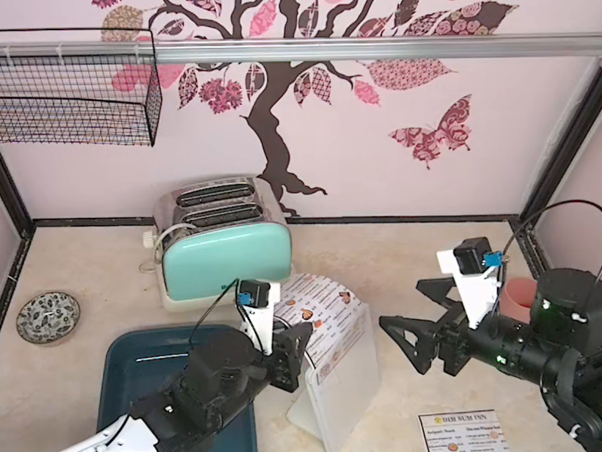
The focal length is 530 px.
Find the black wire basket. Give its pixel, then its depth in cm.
(26, 89), 97.1 cm
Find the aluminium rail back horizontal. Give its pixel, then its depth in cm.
(127, 42), 94.1 cm
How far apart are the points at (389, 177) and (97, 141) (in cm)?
64.7
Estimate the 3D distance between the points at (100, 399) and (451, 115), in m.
0.875
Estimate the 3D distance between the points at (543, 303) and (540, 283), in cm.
1.9
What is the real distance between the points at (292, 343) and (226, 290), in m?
0.178
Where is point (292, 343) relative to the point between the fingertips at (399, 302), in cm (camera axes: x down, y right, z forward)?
5.5, -13.1, 2.6
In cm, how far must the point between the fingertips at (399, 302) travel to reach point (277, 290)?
15.2
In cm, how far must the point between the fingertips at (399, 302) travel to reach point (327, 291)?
16.6
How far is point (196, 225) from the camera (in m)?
0.991
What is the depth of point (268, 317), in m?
0.665
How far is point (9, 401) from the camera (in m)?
0.950
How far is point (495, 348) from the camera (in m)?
0.560
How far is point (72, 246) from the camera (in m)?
1.205
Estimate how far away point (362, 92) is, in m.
1.054
